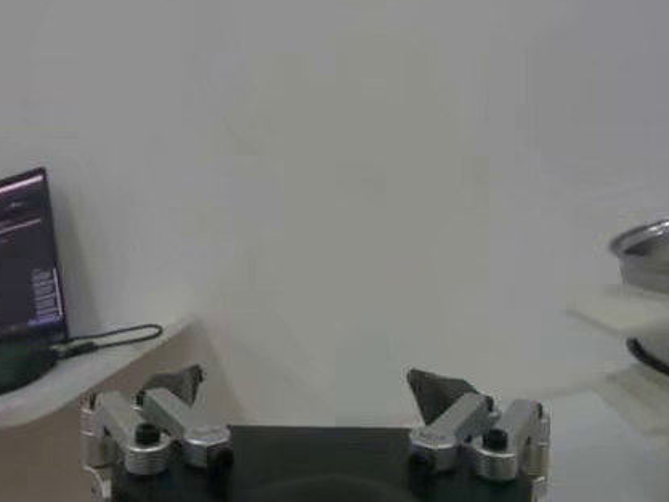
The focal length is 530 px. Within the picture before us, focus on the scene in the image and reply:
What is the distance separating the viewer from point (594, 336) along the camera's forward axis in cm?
67.4

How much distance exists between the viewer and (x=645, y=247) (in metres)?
0.44

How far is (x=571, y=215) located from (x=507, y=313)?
0.14m

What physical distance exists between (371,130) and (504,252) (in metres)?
0.23

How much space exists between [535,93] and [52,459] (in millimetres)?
898

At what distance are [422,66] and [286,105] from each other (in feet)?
0.60

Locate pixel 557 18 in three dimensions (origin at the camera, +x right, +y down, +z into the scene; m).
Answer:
(0.264, -0.277, 0.650)

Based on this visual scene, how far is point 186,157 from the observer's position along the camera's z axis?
29.29 inches

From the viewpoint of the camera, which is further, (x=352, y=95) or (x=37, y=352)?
(x=352, y=95)

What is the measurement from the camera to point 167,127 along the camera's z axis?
0.75 m

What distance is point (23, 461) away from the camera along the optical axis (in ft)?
2.73

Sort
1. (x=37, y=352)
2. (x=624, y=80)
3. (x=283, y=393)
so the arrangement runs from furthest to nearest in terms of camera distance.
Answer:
(x=283, y=393) → (x=624, y=80) → (x=37, y=352)

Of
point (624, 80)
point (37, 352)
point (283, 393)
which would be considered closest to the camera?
point (37, 352)

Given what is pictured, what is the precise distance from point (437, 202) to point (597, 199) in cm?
18.7

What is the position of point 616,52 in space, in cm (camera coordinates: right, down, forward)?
(32.8, -23.3, 64.3)

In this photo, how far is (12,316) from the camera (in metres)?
0.76

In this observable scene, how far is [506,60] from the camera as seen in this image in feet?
2.18

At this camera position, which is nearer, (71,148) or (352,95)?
(352,95)

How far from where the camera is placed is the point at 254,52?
716mm

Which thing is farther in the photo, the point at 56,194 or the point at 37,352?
the point at 56,194

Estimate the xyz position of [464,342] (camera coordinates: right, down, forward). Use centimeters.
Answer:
(16.6, 11.8, 70.0)

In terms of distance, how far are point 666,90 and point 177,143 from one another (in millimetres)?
618

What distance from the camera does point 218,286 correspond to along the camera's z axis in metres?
0.75
